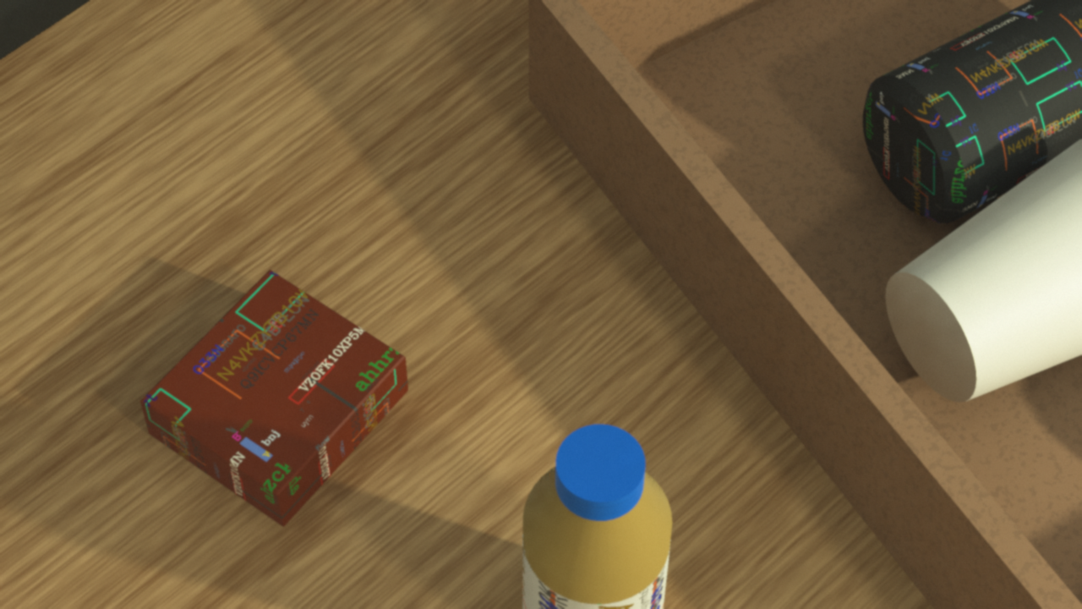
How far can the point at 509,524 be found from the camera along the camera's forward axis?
89.4 cm

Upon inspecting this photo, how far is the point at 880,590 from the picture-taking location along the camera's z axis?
2.882 feet

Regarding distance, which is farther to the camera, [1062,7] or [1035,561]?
[1062,7]

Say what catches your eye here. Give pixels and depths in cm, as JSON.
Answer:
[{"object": "bottle", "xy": [596, 528], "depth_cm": 76.5}]

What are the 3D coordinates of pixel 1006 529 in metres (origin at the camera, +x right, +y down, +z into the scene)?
(0.165, 0.080, 0.809)

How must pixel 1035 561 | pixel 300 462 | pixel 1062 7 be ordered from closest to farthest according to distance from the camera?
pixel 1035 561
pixel 300 462
pixel 1062 7

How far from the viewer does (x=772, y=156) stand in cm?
99.2

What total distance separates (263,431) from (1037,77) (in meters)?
0.346

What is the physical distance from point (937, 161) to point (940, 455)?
0.152 metres

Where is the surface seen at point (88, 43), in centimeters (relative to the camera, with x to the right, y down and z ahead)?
(-20.5, -11.8, 103.0)

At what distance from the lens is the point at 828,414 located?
87.9cm

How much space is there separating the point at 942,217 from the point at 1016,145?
43 millimetres

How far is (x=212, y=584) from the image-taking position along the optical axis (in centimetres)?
87.8

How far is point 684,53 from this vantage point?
102.4cm

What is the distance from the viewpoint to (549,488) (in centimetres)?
77.8

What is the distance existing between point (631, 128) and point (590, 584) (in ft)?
0.730

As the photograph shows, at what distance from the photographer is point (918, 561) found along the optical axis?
2.844ft

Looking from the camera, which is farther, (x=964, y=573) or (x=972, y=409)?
(x=972, y=409)
